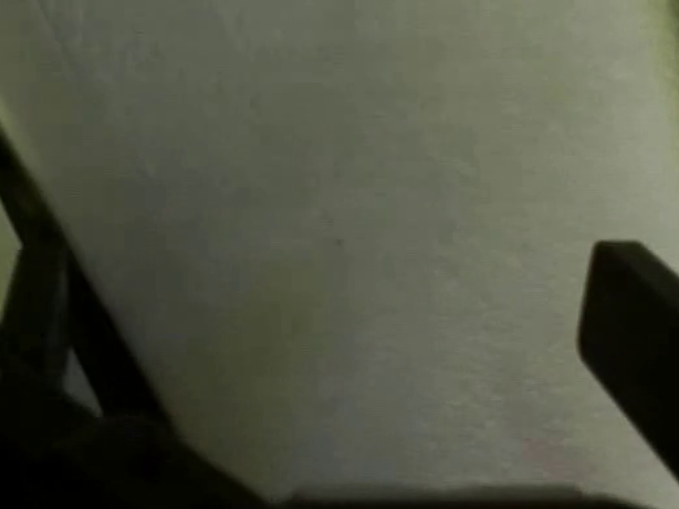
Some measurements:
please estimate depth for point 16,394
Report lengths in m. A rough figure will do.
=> Relative to the camera, point 16,394 sits at a depth of 0.11 metres.
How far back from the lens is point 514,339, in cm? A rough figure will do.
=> Along the camera's viewing axis, point 514,339 is 29 centimetres out.
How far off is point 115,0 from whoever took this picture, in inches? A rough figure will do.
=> Point 115,0 appears at a camera distance of 7 inches.
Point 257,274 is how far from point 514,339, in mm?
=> distance from point 514,339 to point 257,274 is roughly 95 millimetres
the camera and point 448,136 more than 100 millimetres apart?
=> Yes.
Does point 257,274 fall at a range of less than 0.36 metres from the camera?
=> Yes.
